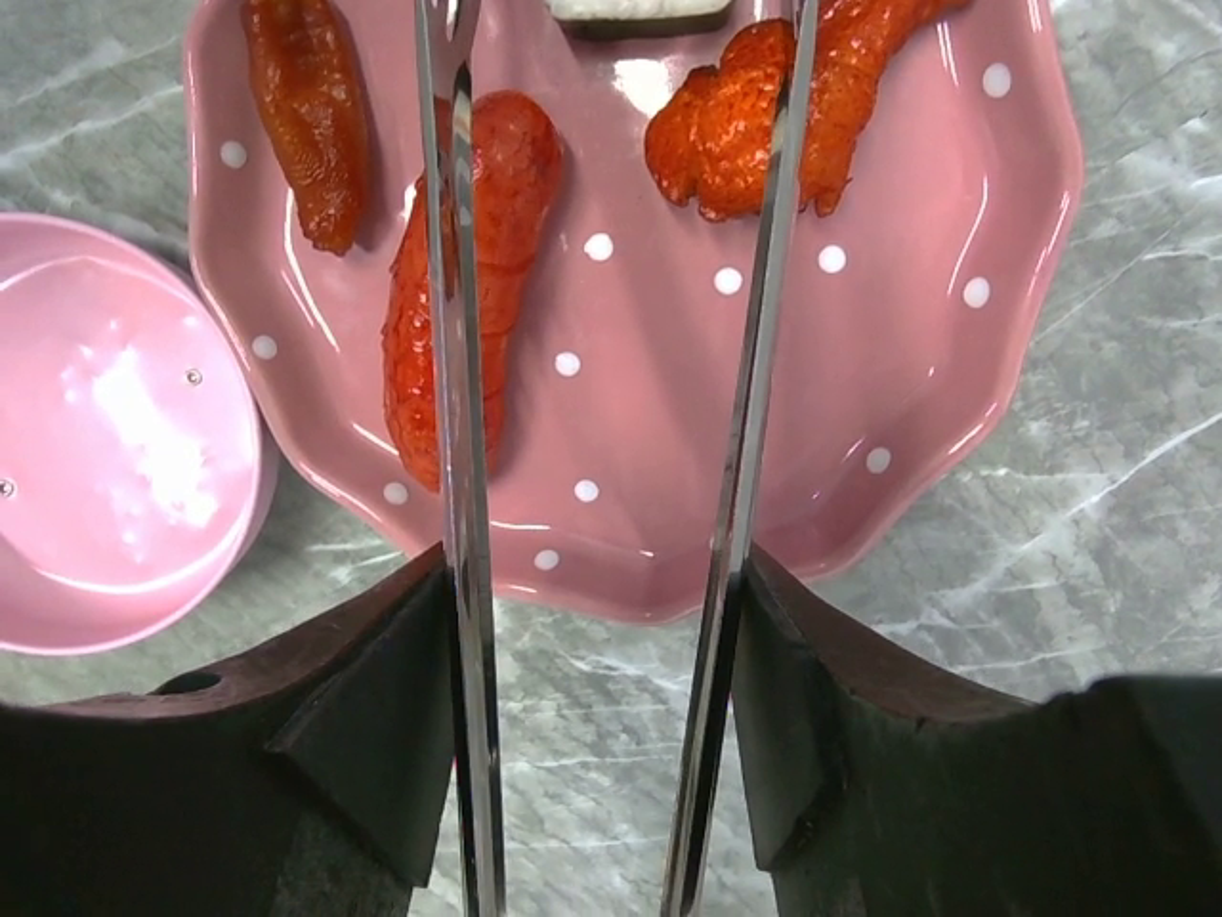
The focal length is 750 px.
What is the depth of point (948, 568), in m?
0.208
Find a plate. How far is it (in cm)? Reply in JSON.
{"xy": [913, 291], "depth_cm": 17.7}
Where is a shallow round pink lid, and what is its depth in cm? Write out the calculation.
Location: (138, 482)
Opposite edges: (137, 251), (137, 639)
Size in the image = 639 − 251 = 388 px
Real size ≈ 10.1 cm
Distance = focal length × real size / size in the image = 750 × 10.1 / 388 = 19.5 cm
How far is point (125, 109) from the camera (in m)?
0.191
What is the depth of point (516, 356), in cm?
19.1
